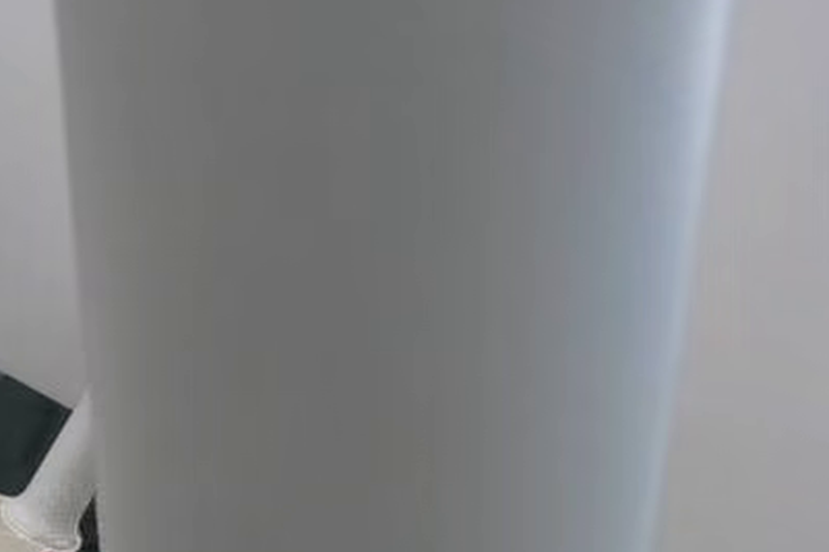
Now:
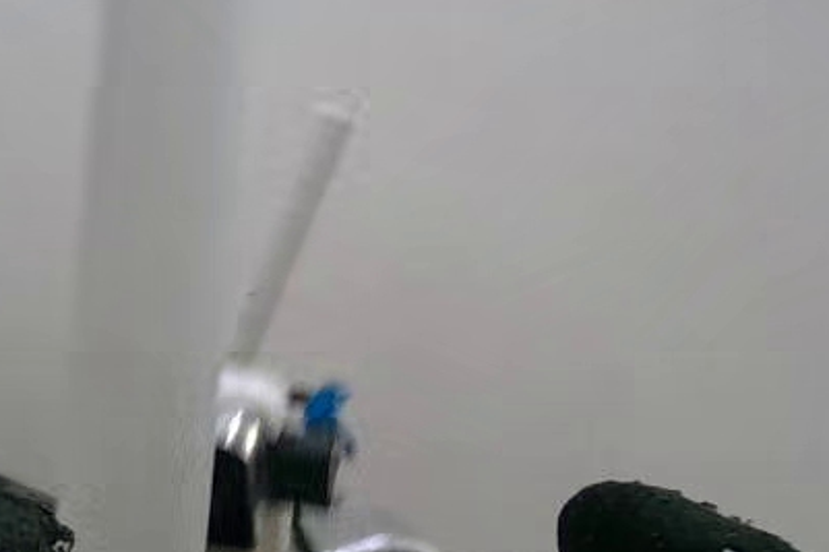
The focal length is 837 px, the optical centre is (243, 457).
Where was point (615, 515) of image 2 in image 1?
on the gripper
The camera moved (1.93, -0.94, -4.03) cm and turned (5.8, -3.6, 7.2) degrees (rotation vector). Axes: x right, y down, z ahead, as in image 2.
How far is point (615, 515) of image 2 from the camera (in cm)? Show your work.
Same point in image 1: it moves with the camera, so can't triangulate
Depth by eye ≈ 9.0 cm
